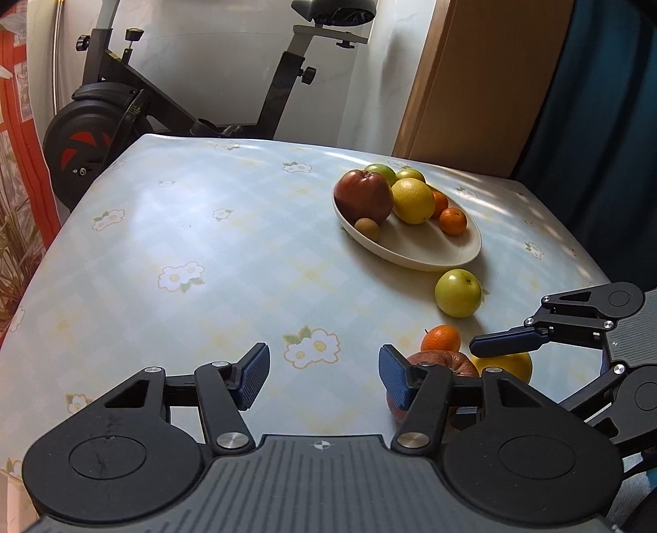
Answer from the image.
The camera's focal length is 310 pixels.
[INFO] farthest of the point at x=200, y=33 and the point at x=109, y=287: The point at x=200, y=33.
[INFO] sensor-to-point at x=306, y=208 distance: 358 mm.
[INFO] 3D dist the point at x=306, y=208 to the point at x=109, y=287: 235 mm.
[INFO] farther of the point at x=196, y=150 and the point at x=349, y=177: The point at x=196, y=150.
